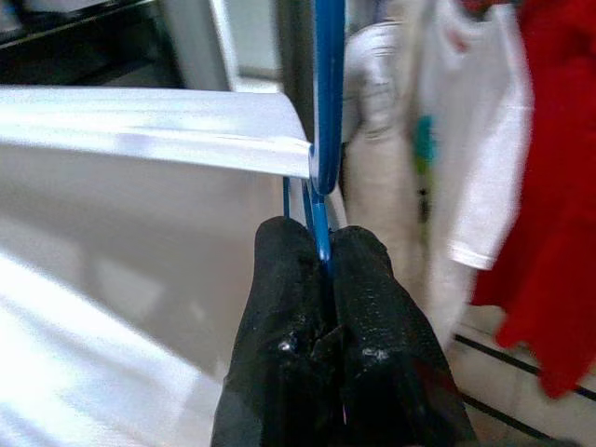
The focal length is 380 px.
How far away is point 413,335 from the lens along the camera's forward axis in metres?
0.060

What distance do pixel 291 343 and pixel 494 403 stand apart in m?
1.000

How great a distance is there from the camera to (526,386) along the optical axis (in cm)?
88.2

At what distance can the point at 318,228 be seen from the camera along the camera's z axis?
0.086 m

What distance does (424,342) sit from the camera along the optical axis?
6.1 cm

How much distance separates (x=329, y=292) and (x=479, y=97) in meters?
0.404

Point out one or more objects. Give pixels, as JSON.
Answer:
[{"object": "blue hanger", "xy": [325, 112]}]

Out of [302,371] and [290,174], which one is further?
[290,174]

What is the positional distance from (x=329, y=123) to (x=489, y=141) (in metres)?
0.365

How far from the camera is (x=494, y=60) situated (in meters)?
0.389

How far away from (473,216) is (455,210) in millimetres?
22

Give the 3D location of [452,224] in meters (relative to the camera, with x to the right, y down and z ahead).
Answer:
(0.177, 0.010, 0.448)

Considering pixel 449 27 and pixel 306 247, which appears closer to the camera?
pixel 306 247

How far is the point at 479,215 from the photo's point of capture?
417 mm

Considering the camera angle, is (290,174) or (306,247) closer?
(306,247)

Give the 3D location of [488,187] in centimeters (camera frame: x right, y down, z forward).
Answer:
(19.8, -3.1, 40.2)

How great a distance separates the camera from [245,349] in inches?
2.38

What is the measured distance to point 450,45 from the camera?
1.570 feet
